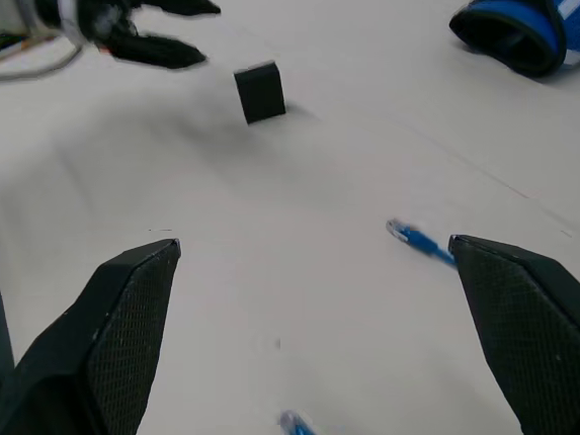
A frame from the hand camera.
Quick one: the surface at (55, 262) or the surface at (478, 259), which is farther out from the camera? the surface at (55, 262)
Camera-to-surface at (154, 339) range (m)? 0.081m
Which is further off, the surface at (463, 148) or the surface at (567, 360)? the surface at (463, 148)
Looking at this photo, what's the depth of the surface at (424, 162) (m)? 0.342m
